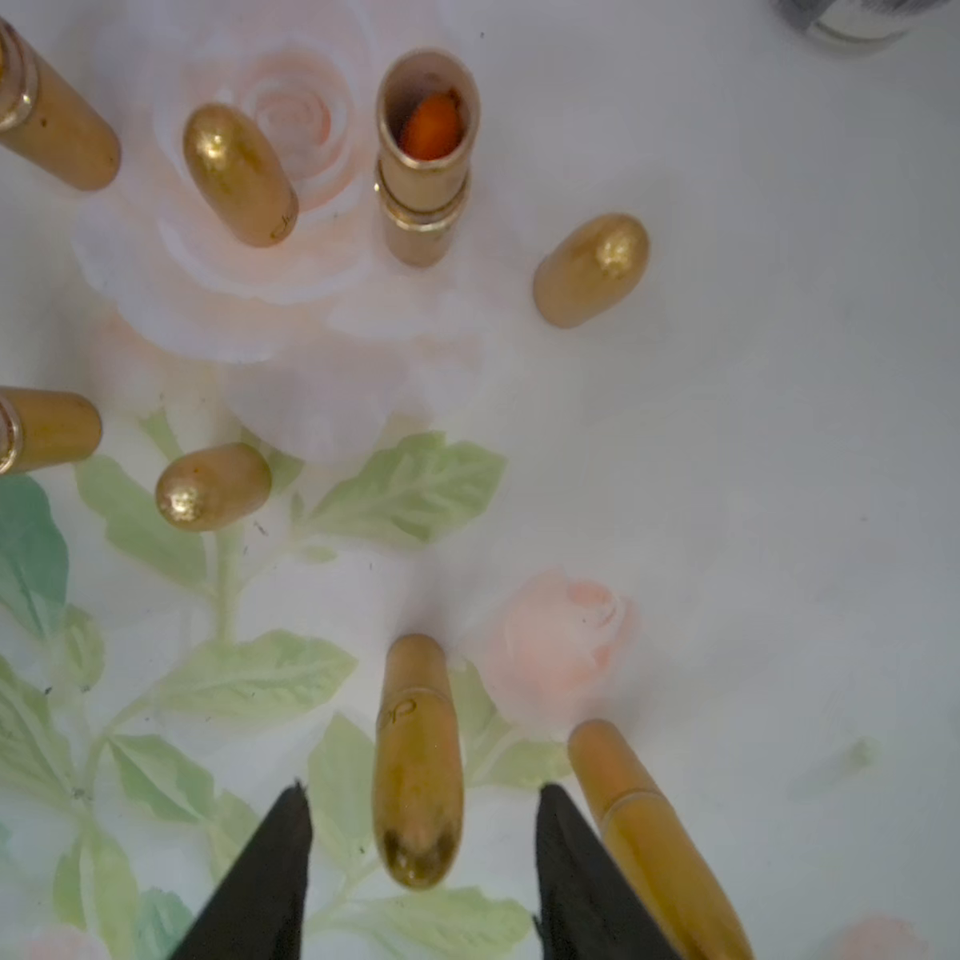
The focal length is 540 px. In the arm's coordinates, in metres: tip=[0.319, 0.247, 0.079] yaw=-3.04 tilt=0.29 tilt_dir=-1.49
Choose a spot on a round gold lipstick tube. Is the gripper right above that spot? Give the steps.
Round gold lipstick tube: pixel (416, 774)
Spot straight below the gripper: (424, 797)
Offset right in the image ≈ -0.001 m
Offset up in the image ≈ 0.001 m
Image right, in the arm's axes = (cos(yaw), sin(yaw)) = (cos(-3.04), sin(-3.04)) = (-0.995, -0.101)
Image up, in the arm's axes = (-sin(yaw), cos(yaw)) = (0.101, -0.995)
Move = offset right × image right + offset up × image up = -0.001 × (-0.995, -0.101) + 0.001 × (0.101, -0.995) = (0.001, -0.001) m
New position = tip + move = (0.319, 0.247) + (0.001, -0.001) = (0.320, 0.246) m
Length of the move = √(0.001² + (-0.001)²) = 0.001 m
Lined up (within 0.02 m)? 0.001 < 0.02, so yes
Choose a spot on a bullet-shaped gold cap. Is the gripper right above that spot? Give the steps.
Bullet-shaped gold cap: pixel (592, 271)
Spot straight below the gripper: (424, 797)
Offset right in the image ≈ 0.036 m
Offset up in the image ≈ 0.092 m
Image right, in the arm's axes = (cos(yaw), sin(yaw)) = (cos(-3.04), sin(-3.04)) = (-0.995, -0.101)
Image up, in the arm's axes = (-sin(yaw), cos(yaw)) = (0.101, -0.995)
Move = offset right × image right + offset up × image up = 0.036 × (-0.995, -0.101) + 0.092 × (0.101, -0.995) = (-0.027, -0.095) m
New position = tip + move = (0.319, 0.247) + (-0.027, -0.095) = (0.292, 0.152) m
Length of the move = √((-0.027)² + (-0.095)²) = 0.099 m
Lined up (within 0.02 m)? 0.099 ≥ 0.02, so no
